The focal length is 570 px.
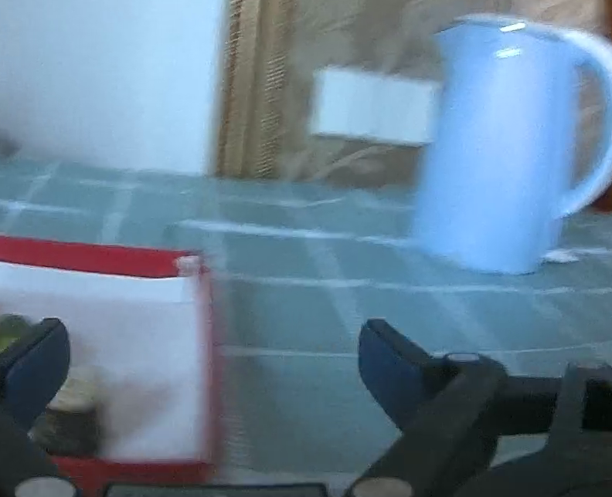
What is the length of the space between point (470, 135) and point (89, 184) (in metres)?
0.384

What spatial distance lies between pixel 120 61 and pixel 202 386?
2.013ft

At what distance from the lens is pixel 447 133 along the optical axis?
0.531m

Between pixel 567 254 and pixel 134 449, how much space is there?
49.5cm

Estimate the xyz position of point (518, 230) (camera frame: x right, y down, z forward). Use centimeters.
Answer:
(19.8, -1.3, 51.0)

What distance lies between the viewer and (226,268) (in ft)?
1.421

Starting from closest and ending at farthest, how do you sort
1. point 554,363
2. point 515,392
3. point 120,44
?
point 515,392 < point 554,363 < point 120,44

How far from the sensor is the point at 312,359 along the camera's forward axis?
13.21 inches

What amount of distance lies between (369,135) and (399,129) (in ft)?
0.150

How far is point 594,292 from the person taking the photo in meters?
0.502

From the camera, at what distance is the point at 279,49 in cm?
70.3

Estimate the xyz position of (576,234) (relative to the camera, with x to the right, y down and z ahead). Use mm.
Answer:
(343, -9, 672)

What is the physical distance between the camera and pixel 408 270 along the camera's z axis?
491mm

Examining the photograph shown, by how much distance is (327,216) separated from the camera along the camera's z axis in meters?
0.599

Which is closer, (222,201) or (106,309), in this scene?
(106,309)

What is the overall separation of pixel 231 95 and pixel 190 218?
0.246 m

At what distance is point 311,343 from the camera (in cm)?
35.0

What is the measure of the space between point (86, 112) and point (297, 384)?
0.609 metres

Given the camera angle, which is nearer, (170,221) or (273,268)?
(273,268)

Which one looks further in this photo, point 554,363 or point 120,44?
point 120,44

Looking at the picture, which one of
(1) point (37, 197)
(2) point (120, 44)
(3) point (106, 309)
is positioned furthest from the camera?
(2) point (120, 44)

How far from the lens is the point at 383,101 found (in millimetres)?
766

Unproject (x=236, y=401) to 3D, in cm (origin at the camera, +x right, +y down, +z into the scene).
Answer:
(-3.3, 7.8, 28.3)
